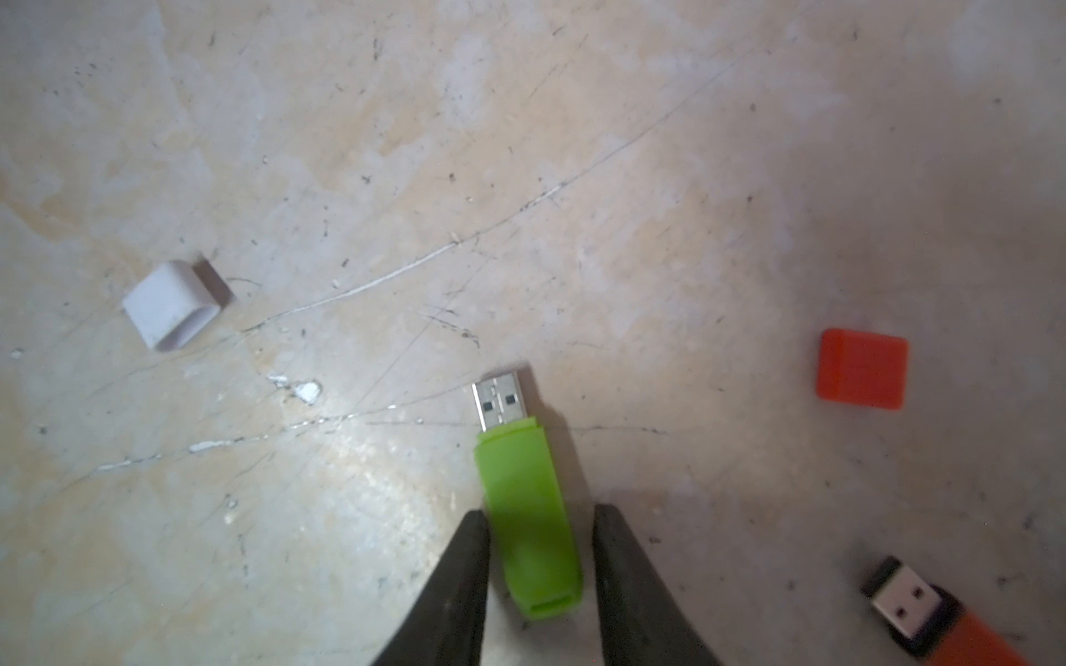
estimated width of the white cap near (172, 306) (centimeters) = 2.1
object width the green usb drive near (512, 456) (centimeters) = 1.8
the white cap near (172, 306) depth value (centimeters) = 10.0
